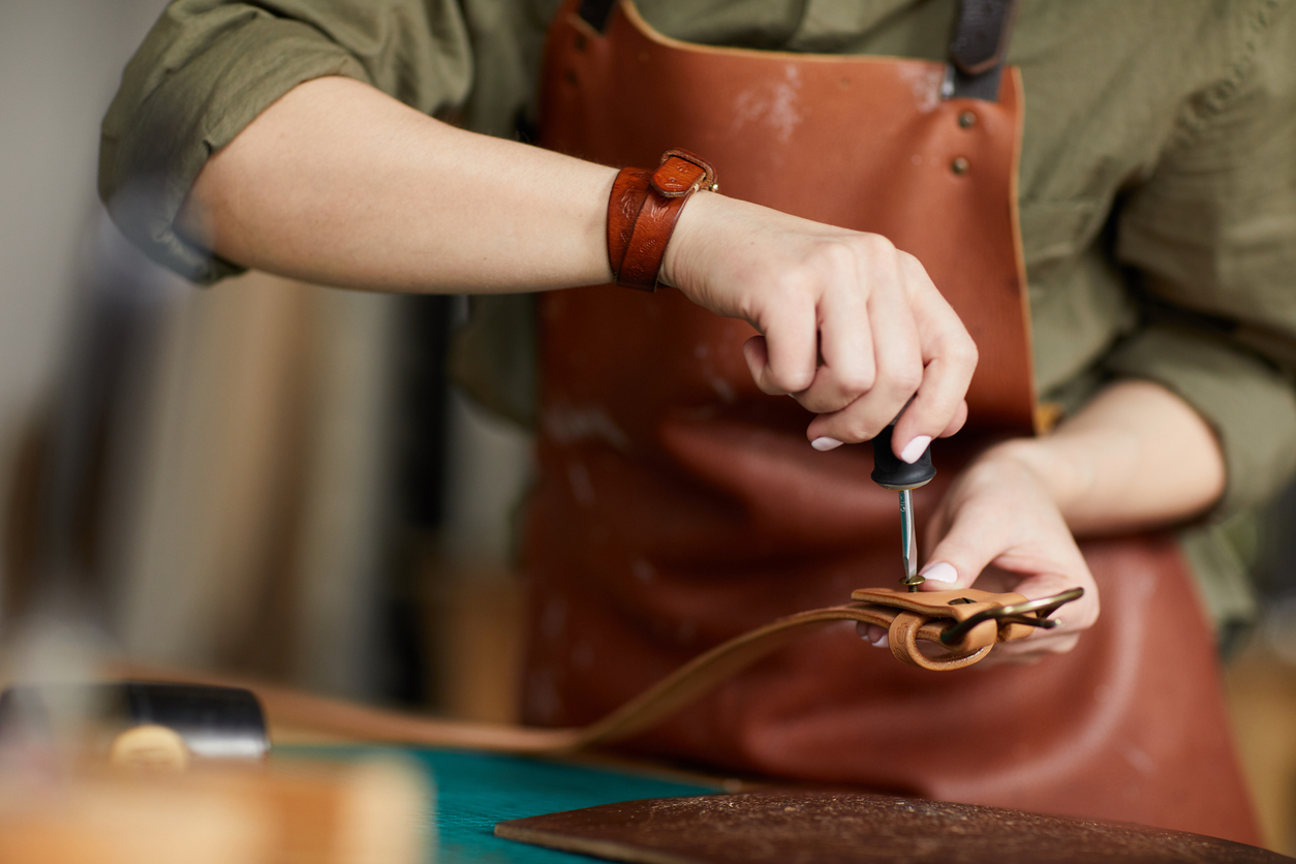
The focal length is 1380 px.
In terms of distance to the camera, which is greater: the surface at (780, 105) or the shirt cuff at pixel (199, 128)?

The farther one is the surface at (780, 105).

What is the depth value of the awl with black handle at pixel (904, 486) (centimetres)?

About 58.7 centimetres.

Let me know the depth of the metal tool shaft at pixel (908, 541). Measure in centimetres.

Roughly 61.4 centimetres from the viewpoint.

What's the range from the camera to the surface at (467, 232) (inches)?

Looks like 23.6 inches.

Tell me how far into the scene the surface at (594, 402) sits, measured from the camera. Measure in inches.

Somewhere near 31.6 inches.

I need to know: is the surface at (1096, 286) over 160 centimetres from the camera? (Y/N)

N

